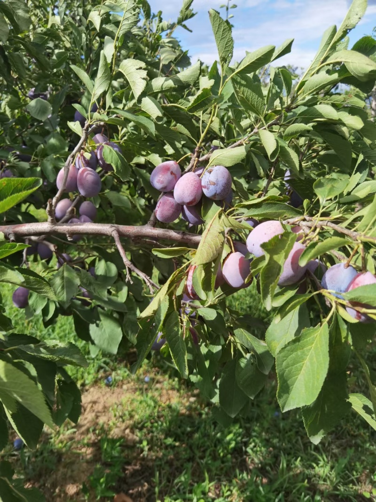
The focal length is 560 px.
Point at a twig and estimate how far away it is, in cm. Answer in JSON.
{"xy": [131, 265], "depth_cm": 62.1}
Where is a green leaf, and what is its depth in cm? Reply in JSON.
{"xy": [302, 368], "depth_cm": 47.7}
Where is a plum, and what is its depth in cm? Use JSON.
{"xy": [293, 266], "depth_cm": 49.2}
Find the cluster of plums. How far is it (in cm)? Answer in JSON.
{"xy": [188, 190], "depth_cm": 62.3}
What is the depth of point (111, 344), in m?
0.838
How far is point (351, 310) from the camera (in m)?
0.477
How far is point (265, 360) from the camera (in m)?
0.643
